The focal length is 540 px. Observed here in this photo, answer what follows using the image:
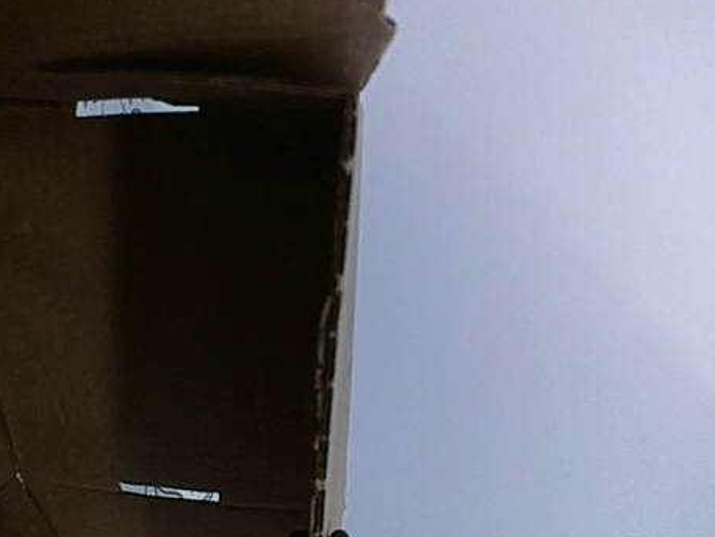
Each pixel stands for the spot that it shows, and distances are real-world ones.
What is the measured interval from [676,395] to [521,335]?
0.21 meters

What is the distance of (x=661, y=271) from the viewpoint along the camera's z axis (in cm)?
52.5

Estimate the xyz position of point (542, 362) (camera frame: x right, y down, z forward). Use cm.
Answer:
(20.6, 10.3, 56.3)

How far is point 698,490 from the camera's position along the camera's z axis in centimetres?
54.9

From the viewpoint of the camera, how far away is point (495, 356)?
0.57 metres

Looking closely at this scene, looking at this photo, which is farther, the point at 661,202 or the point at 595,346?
the point at 595,346

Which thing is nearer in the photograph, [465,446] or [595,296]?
[595,296]

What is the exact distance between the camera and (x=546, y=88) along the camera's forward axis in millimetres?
518

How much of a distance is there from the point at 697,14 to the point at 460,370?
0.49 meters

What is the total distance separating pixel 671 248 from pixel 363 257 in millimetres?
345

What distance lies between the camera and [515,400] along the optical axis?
0.57 metres

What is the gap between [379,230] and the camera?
571mm

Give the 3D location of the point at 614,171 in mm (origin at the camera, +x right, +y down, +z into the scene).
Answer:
(274, -103, 520)

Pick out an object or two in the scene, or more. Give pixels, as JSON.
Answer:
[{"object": "box", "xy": [121, 296]}]

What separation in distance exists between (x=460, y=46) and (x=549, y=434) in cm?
44.1

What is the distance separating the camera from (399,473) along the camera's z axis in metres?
0.61

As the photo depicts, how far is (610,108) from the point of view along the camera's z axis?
510 mm
